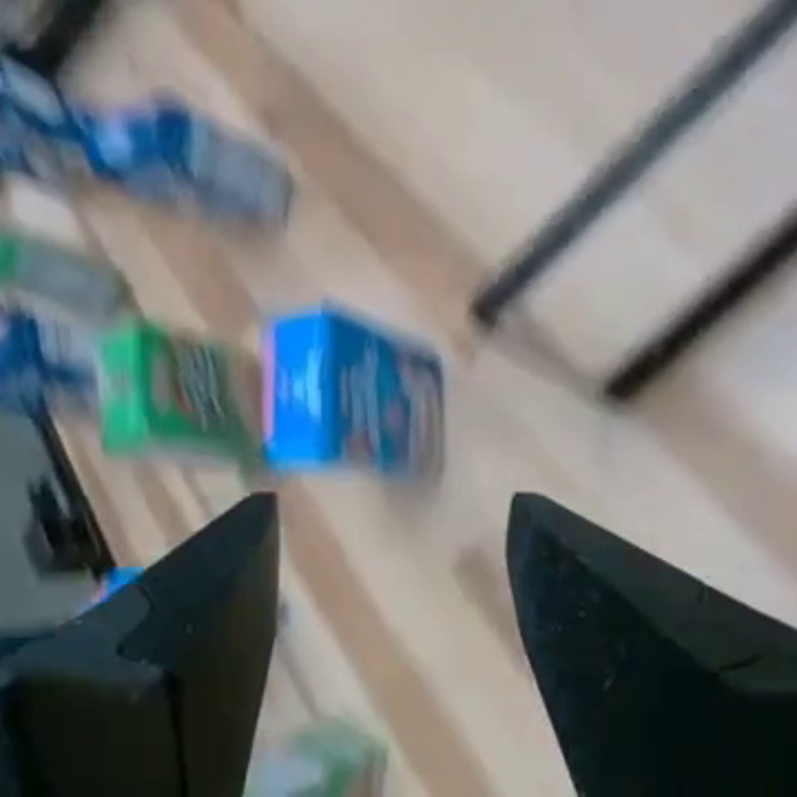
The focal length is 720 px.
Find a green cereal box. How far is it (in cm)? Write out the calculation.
Position in the image: (180, 384)
Edges: (175, 452), (183, 335)
Size in the image = √((183 - 175)² + (452 - 335)²) = 117 px
Real size ≈ 7.5 cm
Distance from the camera = focal length · real size / size in the image = 720 · 7.5 / 117 = 46.2 cm
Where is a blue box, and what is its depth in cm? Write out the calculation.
Position in the image: (353, 379)
Edges: (354, 317), (354, 466)
Size in the image = 466 - 317 = 149 px
Real size ≈ 7.2 cm
Distance from the camera = focal length · real size / size in the image = 720 · 7.2 / 149 = 34.8 cm
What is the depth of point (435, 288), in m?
0.449
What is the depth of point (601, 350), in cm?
33.7
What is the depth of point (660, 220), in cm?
33.1
